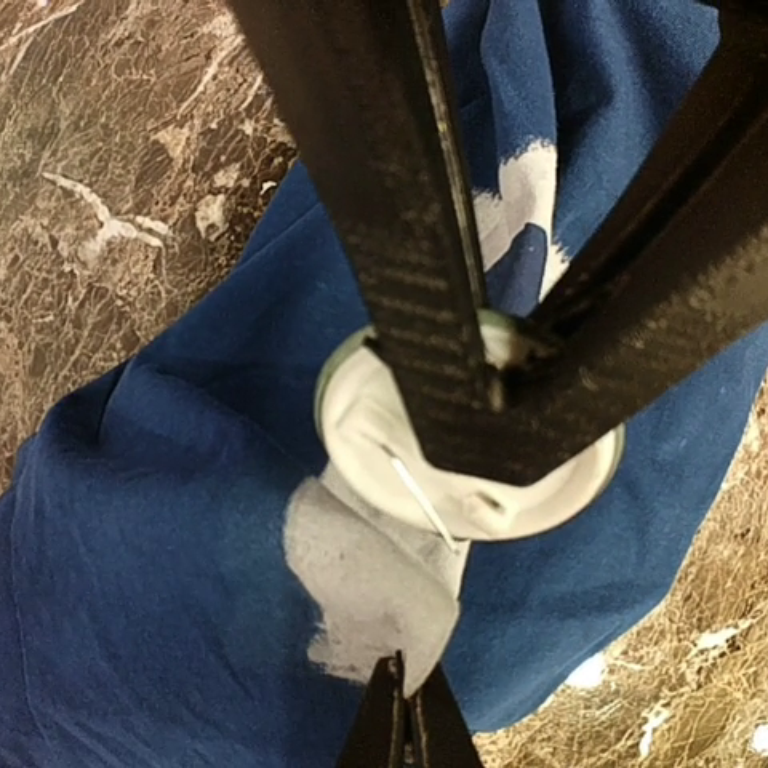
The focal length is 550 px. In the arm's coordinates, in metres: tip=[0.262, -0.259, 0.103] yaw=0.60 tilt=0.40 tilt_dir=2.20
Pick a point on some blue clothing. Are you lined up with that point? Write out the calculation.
Blue clothing: pixel (119, 620)
Where the gripper would land: (409, 540)
Error right in the picture ≈ -0.068 m
Error up in the picture ≈ 0.000 m
Picture right, in the arm's axes = (cos(yaw), sin(yaw)) = (cos(0.60), sin(0.60)) = (0.825, 0.565)
Picture up, in the arm's axes = (-sin(yaw), cos(yaw)) = (-0.565, 0.825)
Move = error right × picture right + error up × picture up = -0.068 × (0.825, 0.565) + 0.000 × (-0.565, 0.825) = (-0.056, -0.038) m
Goal = tip + move = (0.262, -0.259) + (-0.056, -0.038) = (0.206, -0.297) m
Length of the move = √((-0.056)² + (-0.038)²) = 0.068 m
Lined up (within 0.02 m)? 0.068 ≥ 0.02, so no
